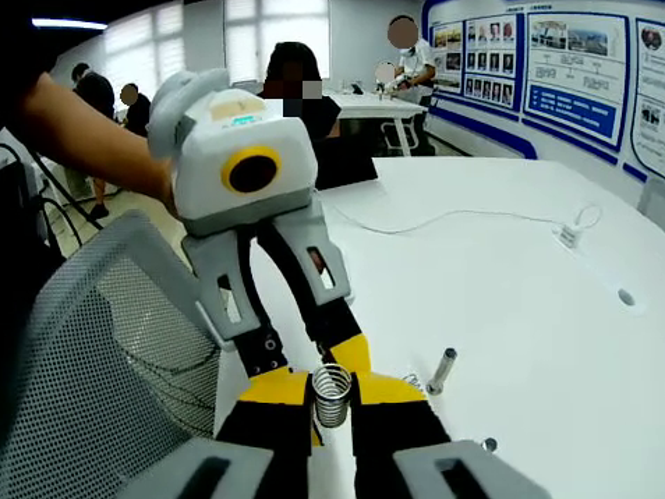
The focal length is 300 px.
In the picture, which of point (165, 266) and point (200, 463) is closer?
point (200, 463)

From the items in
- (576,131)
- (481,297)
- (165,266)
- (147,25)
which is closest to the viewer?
(165,266)

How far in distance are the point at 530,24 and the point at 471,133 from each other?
1.702 m

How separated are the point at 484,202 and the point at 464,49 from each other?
3.535 m

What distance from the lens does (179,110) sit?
0.113m

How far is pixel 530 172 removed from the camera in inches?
30.76

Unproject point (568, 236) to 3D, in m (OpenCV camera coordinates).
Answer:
(0.438, -0.018, 0.416)

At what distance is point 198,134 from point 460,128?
4.103 metres

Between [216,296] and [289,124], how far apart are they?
9.3 centimetres

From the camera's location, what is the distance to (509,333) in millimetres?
289

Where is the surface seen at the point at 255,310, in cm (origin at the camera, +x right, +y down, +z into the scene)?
(-4.0, 3.2, 14.8)

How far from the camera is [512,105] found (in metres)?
2.338

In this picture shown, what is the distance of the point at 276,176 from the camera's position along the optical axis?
0.136 meters

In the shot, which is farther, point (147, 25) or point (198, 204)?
point (147, 25)

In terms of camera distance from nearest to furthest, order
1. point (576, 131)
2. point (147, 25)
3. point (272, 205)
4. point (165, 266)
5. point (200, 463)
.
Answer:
point (200, 463) < point (272, 205) < point (165, 266) < point (576, 131) < point (147, 25)

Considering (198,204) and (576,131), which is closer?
(198,204)

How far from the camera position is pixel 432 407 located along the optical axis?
0.751 ft

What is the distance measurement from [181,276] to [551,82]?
2.922 metres

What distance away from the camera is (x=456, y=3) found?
2.575m

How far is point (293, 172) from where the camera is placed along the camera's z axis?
14.1 cm

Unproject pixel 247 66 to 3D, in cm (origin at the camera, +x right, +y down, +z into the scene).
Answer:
(-130.9, -277.3, 369.7)

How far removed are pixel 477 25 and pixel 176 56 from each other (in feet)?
14.034

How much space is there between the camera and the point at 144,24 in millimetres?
2872
